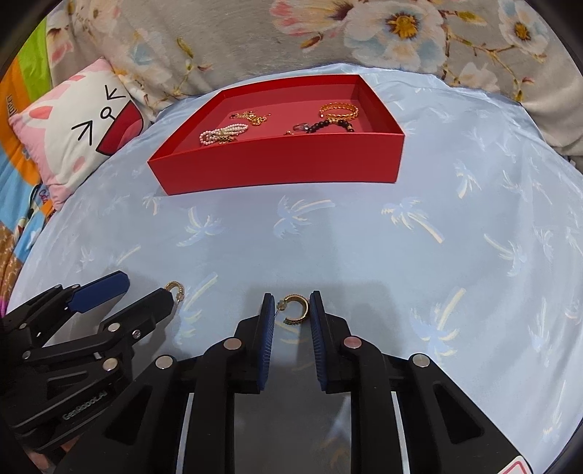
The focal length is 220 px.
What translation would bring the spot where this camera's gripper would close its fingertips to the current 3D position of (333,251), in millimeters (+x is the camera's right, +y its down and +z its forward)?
(26, -32, 20)

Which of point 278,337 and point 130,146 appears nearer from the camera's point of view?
point 278,337

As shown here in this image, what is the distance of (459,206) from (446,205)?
15 millimetres

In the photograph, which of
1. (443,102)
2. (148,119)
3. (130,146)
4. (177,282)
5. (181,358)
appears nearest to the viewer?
(181,358)

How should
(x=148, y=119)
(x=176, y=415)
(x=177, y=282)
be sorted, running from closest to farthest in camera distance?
(x=176, y=415)
(x=177, y=282)
(x=148, y=119)

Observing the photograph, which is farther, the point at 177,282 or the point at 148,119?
the point at 148,119

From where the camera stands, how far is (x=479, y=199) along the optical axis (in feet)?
0.520

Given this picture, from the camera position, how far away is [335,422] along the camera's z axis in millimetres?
86

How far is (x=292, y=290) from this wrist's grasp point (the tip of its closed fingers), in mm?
12

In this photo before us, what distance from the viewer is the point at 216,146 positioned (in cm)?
16.9

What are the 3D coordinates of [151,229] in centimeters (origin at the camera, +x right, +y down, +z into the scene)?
(-14.0, -1.6, 19.2)

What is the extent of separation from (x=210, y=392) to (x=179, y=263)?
130 millimetres

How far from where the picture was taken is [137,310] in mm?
99

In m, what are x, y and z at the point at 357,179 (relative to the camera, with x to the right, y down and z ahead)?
(0.056, -0.057, 0.187)

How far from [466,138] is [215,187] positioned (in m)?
0.315

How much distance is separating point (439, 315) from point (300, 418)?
0.322ft

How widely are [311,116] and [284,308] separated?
0.275 m

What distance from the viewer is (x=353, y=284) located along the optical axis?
0.437ft

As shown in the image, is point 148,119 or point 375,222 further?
point 148,119

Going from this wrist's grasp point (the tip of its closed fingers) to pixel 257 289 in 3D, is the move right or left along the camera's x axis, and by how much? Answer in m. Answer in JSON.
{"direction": "left", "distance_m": 0.023}

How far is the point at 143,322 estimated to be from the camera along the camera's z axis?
3.75 inches

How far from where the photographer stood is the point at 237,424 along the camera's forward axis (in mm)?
89

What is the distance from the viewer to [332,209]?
0.568ft

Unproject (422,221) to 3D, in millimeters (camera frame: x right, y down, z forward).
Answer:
(101, -19, 155)

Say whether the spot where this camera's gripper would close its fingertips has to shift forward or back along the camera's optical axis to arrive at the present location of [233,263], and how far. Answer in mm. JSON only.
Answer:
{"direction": "forward", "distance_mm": 25}

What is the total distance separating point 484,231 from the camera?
0.138 m

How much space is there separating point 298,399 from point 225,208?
0.523 feet
